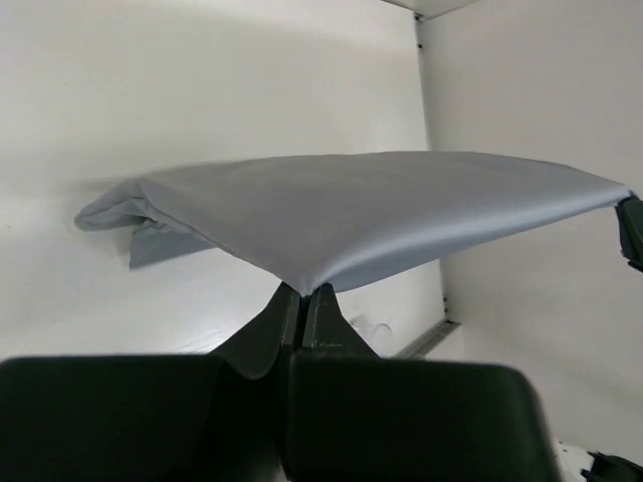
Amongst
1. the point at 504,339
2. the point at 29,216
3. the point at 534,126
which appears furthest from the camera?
the point at 504,339

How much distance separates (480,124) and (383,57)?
0.272 m

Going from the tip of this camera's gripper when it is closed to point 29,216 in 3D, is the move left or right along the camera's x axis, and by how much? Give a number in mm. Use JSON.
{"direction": "left", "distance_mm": 270}

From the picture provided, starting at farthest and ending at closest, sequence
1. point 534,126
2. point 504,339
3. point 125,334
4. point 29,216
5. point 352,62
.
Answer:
point 504,339, point 534,126, point 352,62, point 125,334, point 29,216

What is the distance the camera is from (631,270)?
0.734 m

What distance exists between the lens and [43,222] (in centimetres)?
37.7

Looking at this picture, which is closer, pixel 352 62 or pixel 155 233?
pixel 155 233

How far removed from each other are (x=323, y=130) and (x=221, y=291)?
1.014 feet

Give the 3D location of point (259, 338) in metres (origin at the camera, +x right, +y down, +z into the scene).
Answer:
(-0.014, 0.021, 0.089)

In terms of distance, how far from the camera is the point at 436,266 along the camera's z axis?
93.1 centimetres

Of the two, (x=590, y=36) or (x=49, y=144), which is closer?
(x=49, y=144)

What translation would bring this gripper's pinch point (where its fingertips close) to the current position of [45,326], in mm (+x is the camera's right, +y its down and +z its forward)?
(-264, 64, 232)

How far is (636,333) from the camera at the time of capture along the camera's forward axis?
752mm

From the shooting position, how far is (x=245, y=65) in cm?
53.3

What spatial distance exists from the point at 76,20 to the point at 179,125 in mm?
136

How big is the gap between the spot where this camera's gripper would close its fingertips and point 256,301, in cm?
42.7

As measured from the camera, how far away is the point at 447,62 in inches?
34.79

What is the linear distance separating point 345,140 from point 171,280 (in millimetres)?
380

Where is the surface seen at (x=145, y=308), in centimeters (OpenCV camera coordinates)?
(-20.2, 7.3, 45.0)

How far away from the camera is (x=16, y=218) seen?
0.362 metres

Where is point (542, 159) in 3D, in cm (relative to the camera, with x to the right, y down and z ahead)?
(44.9, -17.4, 79.7)

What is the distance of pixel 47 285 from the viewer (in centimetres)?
38.2

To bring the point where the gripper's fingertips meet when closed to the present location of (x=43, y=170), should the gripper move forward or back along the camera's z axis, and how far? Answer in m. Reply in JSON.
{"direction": "forward", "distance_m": 0.226}

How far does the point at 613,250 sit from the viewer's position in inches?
29.44

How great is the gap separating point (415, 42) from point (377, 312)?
57.7cm

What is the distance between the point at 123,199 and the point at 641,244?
0.550 m

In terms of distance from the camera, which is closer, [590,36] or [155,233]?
[155,233]
